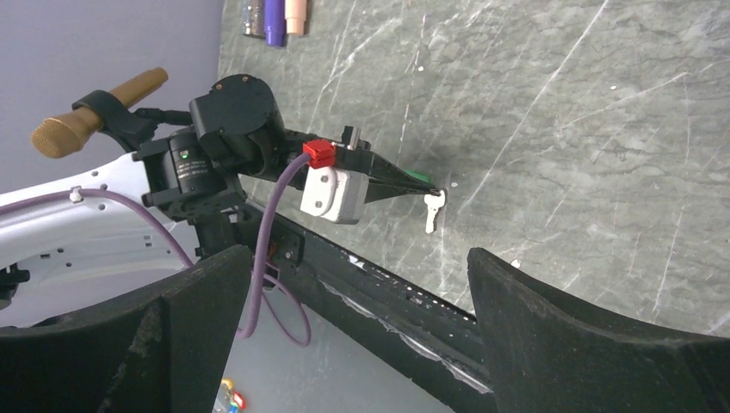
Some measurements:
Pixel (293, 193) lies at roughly 62.3 cm from the camera.
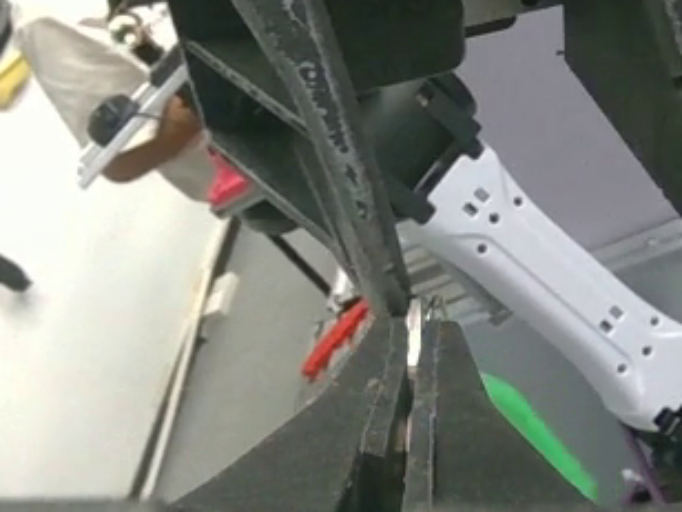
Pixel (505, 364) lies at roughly 90.7 cm from the camera.
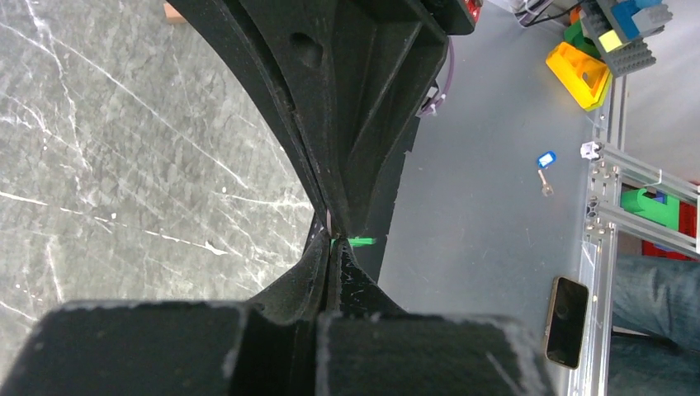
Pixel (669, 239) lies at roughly 71.7 cm from the camera.
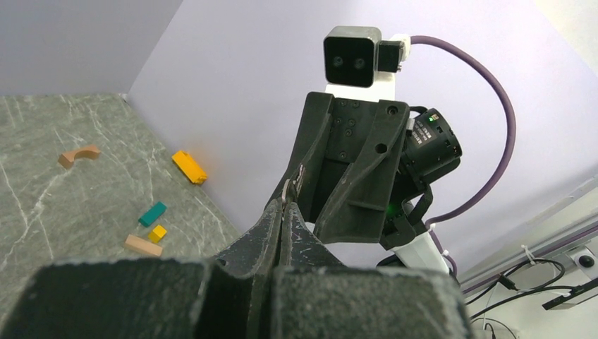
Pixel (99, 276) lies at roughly 3.3 cm from the camera.
